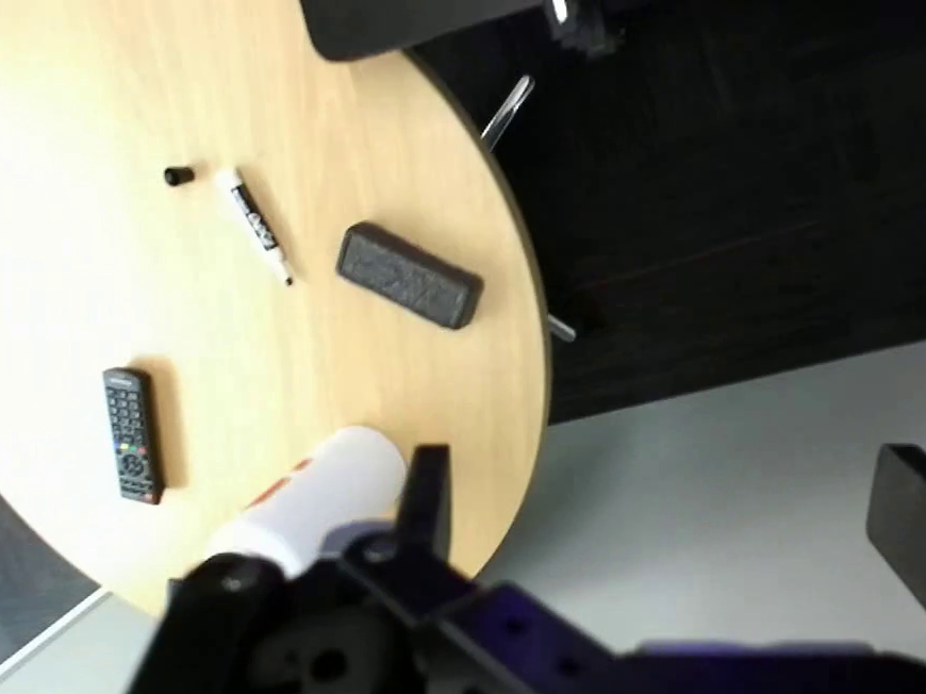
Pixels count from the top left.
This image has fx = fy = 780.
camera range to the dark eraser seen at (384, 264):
68 centimeters
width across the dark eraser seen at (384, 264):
5 centimeters
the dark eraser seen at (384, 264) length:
13 centimeters
